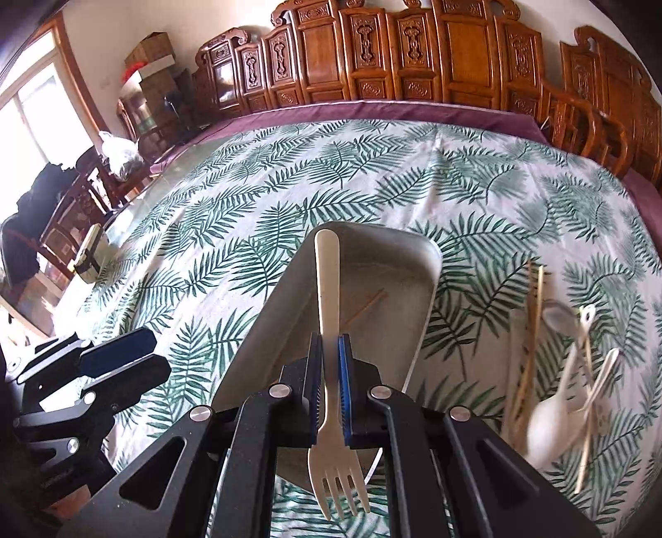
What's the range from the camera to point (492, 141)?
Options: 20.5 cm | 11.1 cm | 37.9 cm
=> 37.9 cm
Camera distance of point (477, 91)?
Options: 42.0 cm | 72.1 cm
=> 72.1 cm
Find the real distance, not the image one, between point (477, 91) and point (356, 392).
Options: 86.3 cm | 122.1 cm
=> 122.1 cm
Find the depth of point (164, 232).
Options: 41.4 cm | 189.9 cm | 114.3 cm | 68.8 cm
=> 41.4 cm
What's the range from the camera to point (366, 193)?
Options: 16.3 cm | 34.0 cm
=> 34.0 cm
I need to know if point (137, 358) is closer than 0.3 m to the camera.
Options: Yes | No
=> Yes
